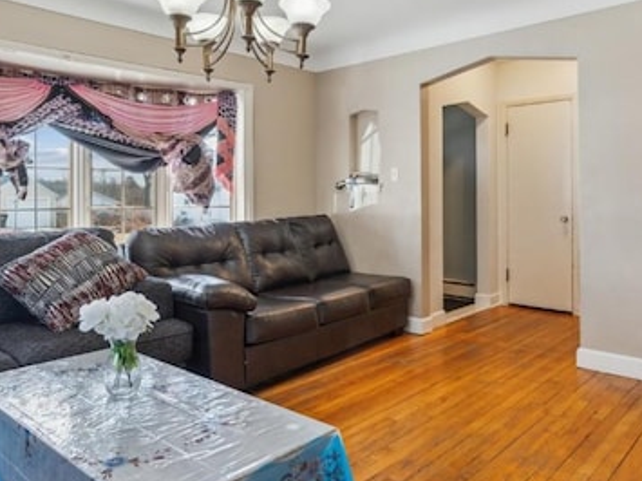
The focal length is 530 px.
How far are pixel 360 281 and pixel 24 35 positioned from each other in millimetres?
2953

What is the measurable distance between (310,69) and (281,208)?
54.3 inches

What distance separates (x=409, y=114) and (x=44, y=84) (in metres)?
2.79

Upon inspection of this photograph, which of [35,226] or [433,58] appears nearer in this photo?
[35,226]

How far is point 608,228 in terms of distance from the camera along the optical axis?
3595 millimetres

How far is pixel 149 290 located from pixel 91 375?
1.03 metres

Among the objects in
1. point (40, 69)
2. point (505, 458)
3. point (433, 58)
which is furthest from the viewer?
point (433, 58)

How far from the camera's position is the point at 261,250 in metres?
4.14

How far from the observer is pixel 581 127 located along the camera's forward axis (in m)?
3.62

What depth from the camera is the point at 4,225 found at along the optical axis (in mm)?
3280

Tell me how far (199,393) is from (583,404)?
232cm

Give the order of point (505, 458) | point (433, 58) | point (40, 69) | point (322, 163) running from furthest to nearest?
point (322, 163) → point (433, 58) → point (40, 69) → point (505, 458)

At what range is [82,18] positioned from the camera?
3326 mm

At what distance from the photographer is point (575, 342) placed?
433cm

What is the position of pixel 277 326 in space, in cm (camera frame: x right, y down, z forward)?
(-28, 51, 333)

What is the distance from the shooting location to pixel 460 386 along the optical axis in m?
3.40

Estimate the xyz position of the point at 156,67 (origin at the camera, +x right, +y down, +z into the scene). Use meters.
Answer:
(-1.21, -1.27, 3.74)

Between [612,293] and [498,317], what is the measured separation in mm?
1603

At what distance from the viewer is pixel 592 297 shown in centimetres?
370

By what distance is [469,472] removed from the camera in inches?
95.1

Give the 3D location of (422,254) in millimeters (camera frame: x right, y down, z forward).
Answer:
(820, 95, 4491)

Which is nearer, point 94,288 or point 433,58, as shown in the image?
point 94,288

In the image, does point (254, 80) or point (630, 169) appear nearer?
point (630, 169)
